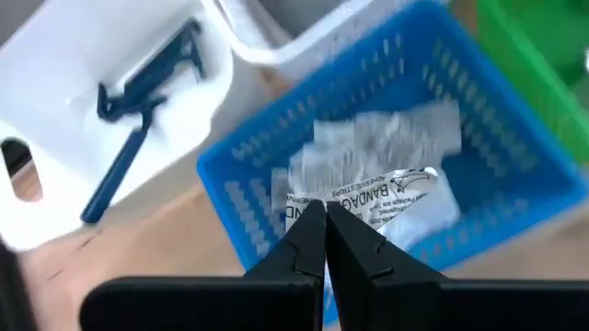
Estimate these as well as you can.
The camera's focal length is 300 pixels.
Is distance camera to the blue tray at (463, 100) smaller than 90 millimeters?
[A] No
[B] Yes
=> A
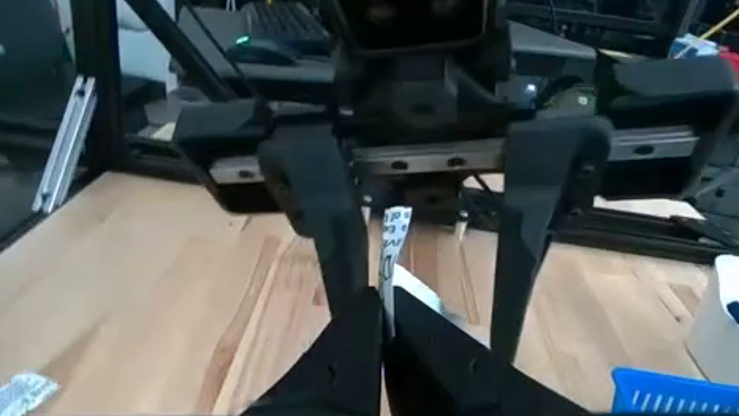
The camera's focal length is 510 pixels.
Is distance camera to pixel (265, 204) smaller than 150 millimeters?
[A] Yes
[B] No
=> B
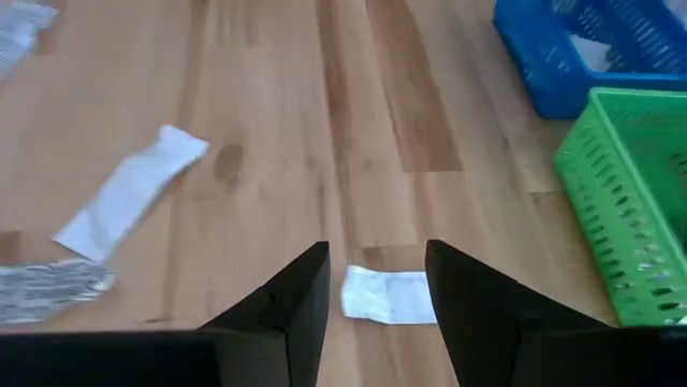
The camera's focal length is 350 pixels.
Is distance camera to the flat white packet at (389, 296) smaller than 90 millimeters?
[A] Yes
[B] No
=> B
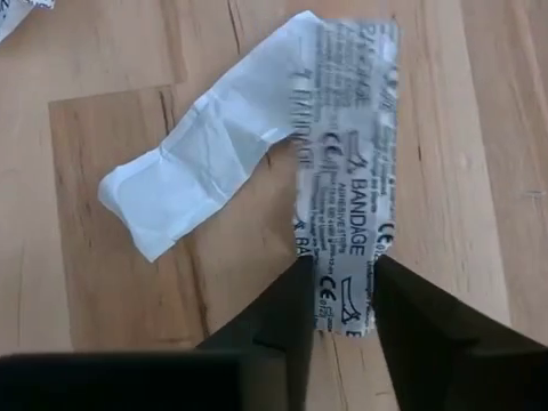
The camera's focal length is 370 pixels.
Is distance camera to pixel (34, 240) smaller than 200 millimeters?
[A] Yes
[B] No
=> A
